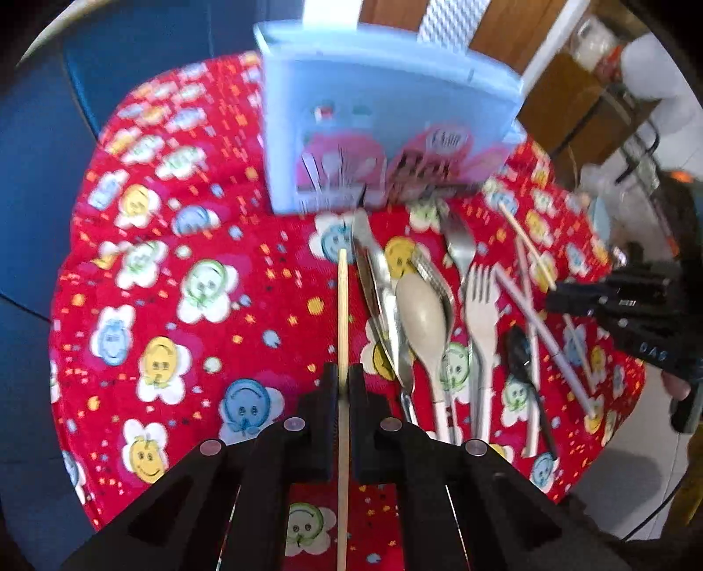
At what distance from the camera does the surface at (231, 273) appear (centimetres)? around 14.9 centimetres
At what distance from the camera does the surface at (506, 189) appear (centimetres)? around 21.4 centimetres
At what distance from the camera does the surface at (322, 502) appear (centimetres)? around 11.7 centimetres
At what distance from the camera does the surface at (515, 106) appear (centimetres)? around 9.8 centimetres
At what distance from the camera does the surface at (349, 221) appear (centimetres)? around 17.1 centimetres
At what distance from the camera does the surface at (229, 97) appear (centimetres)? around 20.2 centimetres
